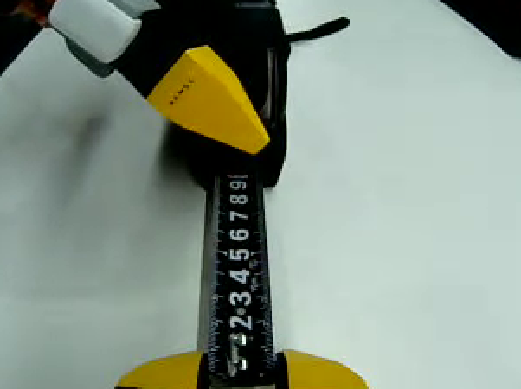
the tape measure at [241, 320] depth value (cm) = 11.8
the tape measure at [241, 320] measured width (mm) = 22
